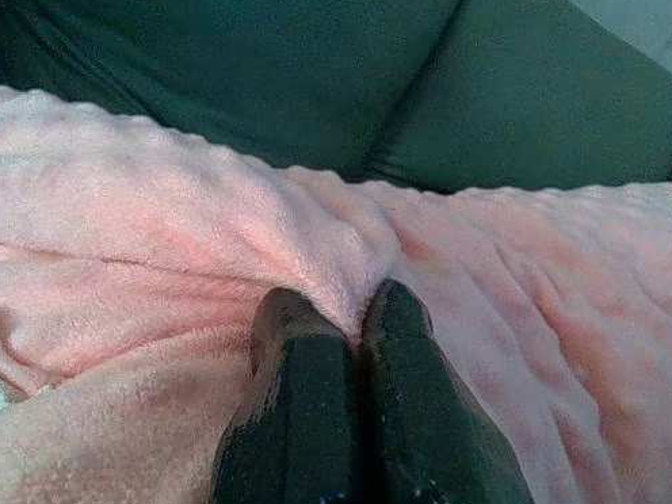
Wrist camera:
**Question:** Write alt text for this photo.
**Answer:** A dark two-fingered gripper pinches a fold of soft pink fabric in front of a dark green surface.

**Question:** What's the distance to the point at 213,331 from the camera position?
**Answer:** 10.2 centimeters

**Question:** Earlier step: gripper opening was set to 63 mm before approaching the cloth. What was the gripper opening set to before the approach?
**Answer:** 63 mm

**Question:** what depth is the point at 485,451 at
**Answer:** 6.0 centimeters

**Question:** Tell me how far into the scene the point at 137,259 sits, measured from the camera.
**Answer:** 11.0 centimeters

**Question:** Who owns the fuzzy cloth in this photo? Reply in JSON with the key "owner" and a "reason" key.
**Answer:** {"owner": null, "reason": "The photo doesn't show who the cloth belongs to."}

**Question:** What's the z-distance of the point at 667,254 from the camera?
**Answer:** 23.2 centimeters

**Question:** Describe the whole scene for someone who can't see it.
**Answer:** Two dark gripper fingers reach in from the bottom of the view and meet at a raised fold in a soft, wrinkled pink cloth. The cloth stretches across the view and has a bumpy upper edge. Behind it is a smooth dark green surface with a crease or seam, and a small pale area shows in the top right corner.

